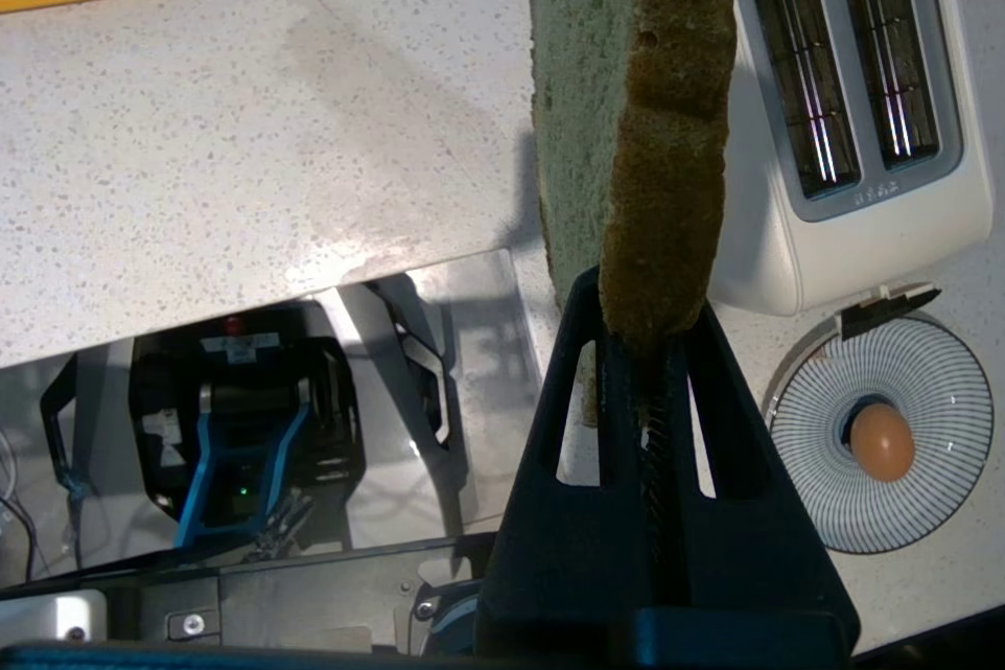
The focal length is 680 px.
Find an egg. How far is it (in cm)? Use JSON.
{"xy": [880, 431], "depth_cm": 49.5}
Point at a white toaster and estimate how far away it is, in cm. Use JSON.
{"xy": [856, 169], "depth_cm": 30.6}
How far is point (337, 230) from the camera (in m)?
0.430
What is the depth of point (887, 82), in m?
0.306
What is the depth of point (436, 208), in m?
0.438
